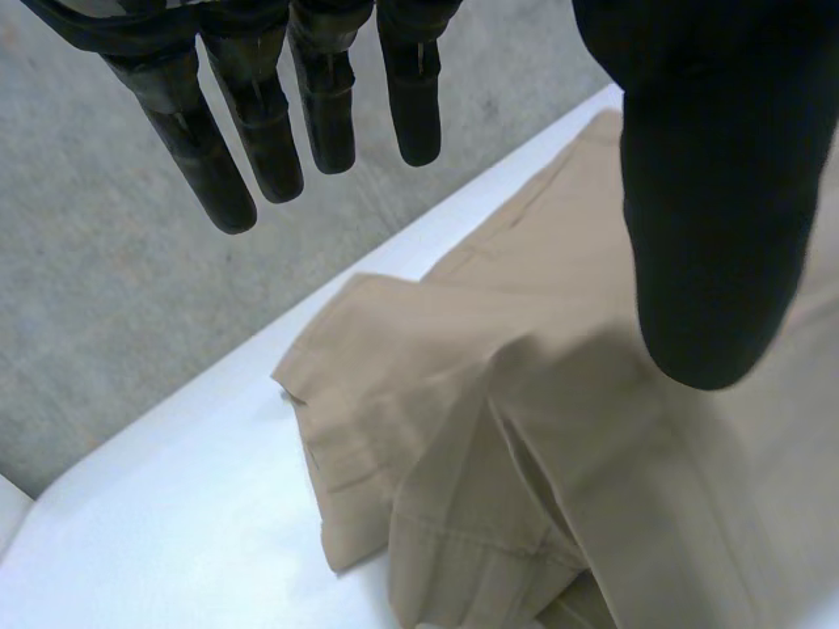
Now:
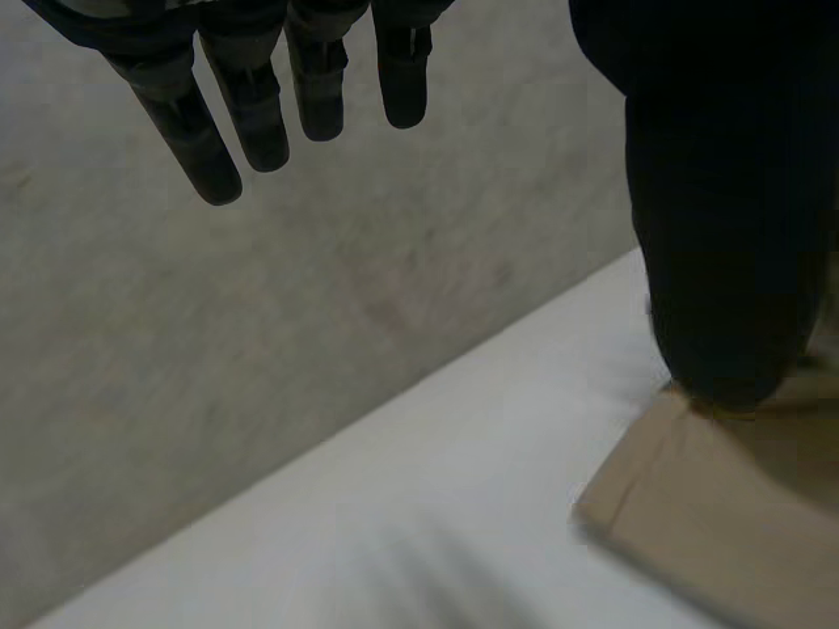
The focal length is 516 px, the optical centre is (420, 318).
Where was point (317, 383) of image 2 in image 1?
[323, 225]
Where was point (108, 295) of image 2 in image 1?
[115, 149]
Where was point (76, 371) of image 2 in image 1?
[101, 224]
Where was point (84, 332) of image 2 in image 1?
[101, 186]
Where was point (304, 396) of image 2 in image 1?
[312, 237]
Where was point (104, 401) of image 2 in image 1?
[131, 251]
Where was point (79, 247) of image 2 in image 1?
[78, 102]
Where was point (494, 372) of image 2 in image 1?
[486, 201]
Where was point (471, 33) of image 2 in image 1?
out of view
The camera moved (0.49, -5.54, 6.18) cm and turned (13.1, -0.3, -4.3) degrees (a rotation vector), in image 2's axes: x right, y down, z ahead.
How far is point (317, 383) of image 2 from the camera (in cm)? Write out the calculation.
Match in image 1: (323, 225)
Lens distortion: small
Without the rotation = (323, 225) rotated by (-13.1, 0.3, 4.3) degrees = (330, 337)
Disparity in y = 337 − 383 = -46 px
Pixels from centre = 337 − 318 = 19 px
Depth = (focal length × move down − pixels from centre × move ahead) / disparity = (516 × (-5.54) − 19 × 6.18) / (-46) = (-2858.64 − 117.42) / (-46) = -2976.06 / (-46) = 64.7 cm
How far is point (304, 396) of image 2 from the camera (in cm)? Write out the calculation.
Match in image 1: (312, 237)
Lens distortion: small
Without the rotation = (312, 237) rotated by (-13.1, 0.3, 4.3) degrees = (318, 348)
Disparity in y = 348 − 396 = -48 px
Pixels from centre = 348 − 318 = 30 px
Depth = (focal length × move down − pixels from centre × move ahead) / disparity = (516 × (-5.54) − 30 × 6.18) / (-48) = (-2858.64 − 185.4) / (-48) = -3044.04 / (-48) = 63.4 cm
